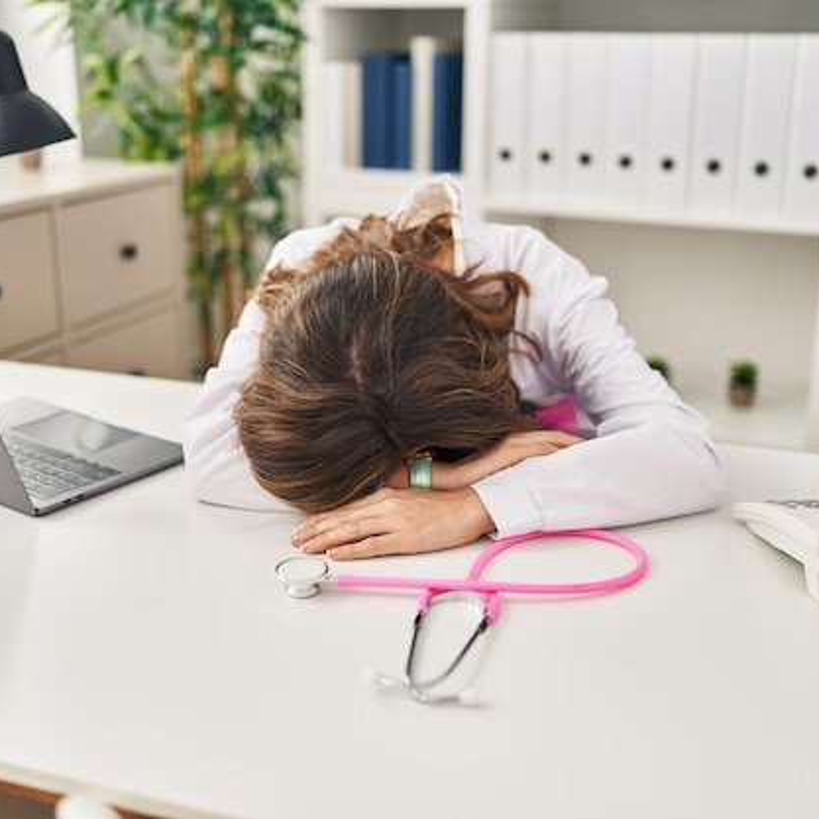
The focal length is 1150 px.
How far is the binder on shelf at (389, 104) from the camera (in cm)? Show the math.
Endpoints: (387, 52), (387, 169)
Actual size ≈ 27.8 cm
Size in pixels = 169 − 52 = 117 px
Distance = focal length × actual size / size in pixels = 1150 × 27.8 / 117 = 273.2 cm
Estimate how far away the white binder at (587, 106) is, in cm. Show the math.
Endpoints: (588, 34), (581, 199)
Actual size ≈ 35.9 cm
Size in pixels = √((588 − 581)² + (199 − 34)²) = 165 px
Distance = focal length × actual size / size in pixels = 1150 × 35.9 / 165 = 250.2 cm
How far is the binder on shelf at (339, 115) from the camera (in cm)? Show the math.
Endpoints: (341, 60), (341, 168)
Actual size ≈ 26.1 cm
Size in pixels = 168 − 60 = 108 px
Distance = focal length × actual size / size in pixels = 1150 × 26.1 / 108 = 277.9 cm
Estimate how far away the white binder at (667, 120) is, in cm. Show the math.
Endpoints: (675, 34), (665, 208)
Actual size ≈ 36.8 cm
Size in pixels = √((675 − 665)² + (208 − 34)²) = 174 px
Distance = focal length × actual size / size in pixels = 1150 × 36.8 / 174 = 243.2 cm
